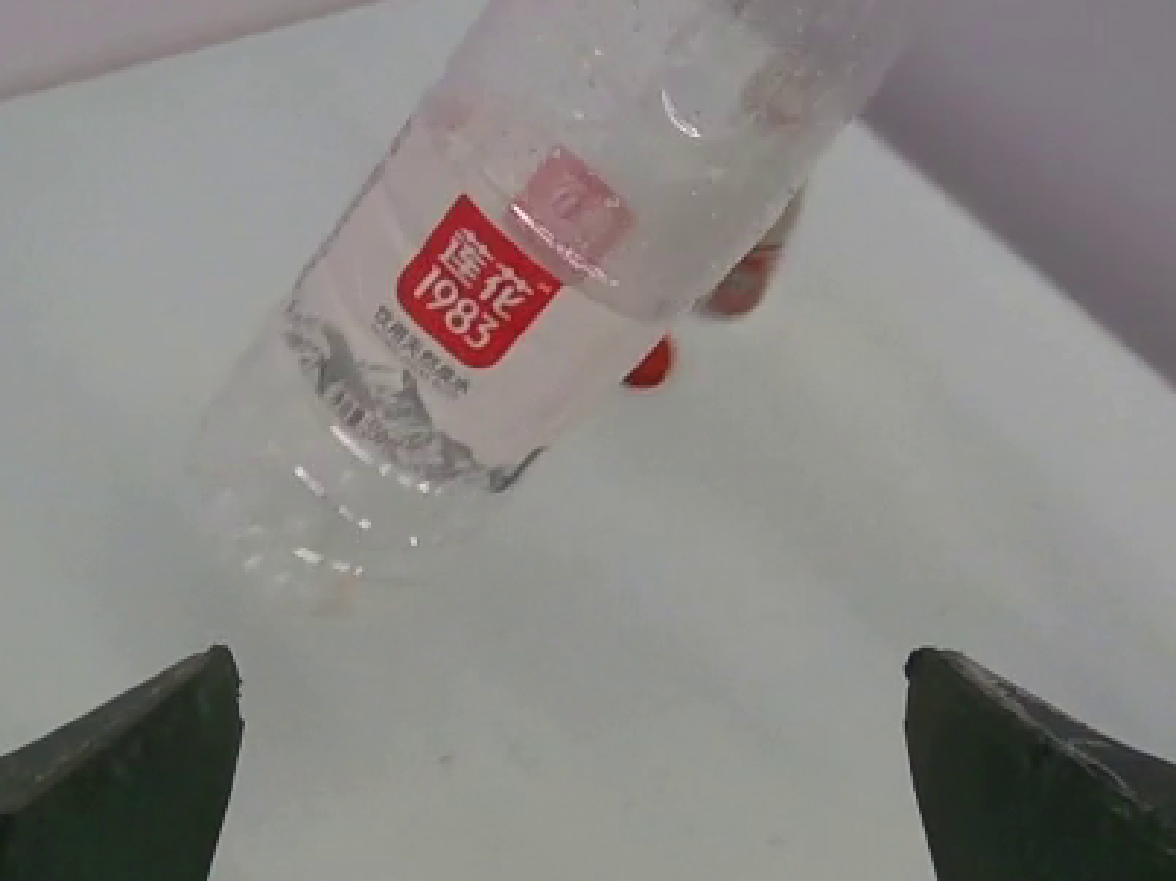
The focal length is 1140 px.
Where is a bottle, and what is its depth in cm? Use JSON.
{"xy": [640, 103], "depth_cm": 19.0}
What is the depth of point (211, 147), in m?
0.644
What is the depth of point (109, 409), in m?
0.538
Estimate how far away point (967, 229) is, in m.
0.763
